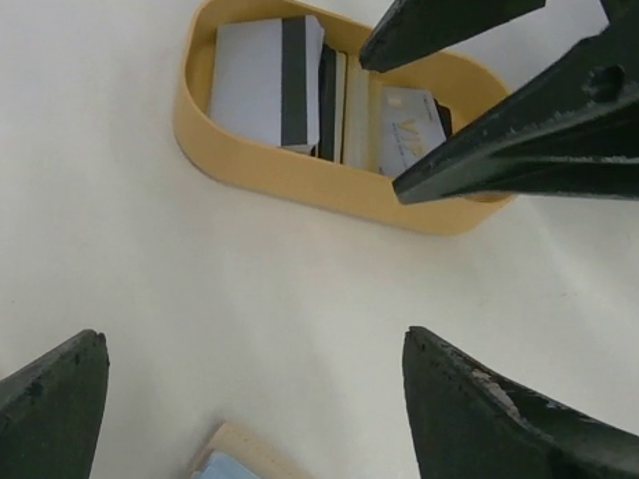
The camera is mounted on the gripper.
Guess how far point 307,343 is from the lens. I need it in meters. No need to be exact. 0.29 m.
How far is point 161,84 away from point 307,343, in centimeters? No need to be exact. 16 cm.
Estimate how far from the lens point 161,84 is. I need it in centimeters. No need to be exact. 32 cm.
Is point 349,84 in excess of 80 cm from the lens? No.
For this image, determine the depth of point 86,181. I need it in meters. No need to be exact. 0.28 m.
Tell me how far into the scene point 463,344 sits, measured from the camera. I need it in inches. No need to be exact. 12 in.
